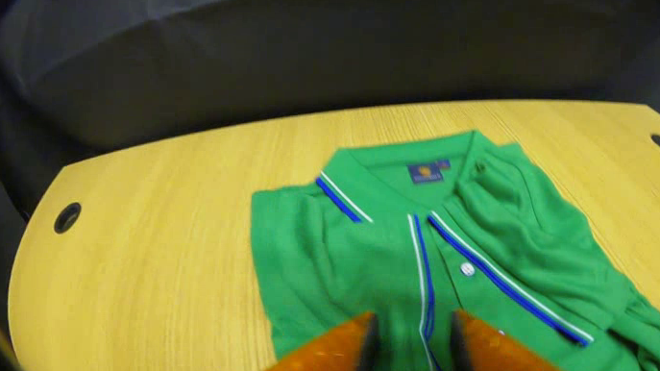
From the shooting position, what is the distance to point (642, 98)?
327 millimetres

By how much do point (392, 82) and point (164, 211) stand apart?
30.4 cm

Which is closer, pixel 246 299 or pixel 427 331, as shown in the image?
pixel 427 331

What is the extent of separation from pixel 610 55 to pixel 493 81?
0.716 ft

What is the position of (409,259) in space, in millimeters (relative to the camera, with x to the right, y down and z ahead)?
(48, 52, 180)

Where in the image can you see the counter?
(142, 276)

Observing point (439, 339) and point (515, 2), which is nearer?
point (439, 339)

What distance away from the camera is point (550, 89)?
0.339 meters

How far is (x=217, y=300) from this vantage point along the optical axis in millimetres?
180

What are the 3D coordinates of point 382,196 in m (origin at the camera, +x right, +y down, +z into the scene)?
(0.040, 0.009, 0.230)

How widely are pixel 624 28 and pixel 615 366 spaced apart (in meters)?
0.502

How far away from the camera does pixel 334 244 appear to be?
20.3 centimetres

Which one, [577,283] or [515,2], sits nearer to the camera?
[577,283]

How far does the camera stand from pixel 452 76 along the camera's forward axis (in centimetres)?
34.8

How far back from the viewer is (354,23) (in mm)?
299

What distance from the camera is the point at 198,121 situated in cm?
37.0

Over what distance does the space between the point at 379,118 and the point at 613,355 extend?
1.102ft

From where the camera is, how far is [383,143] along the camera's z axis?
30.4 cm
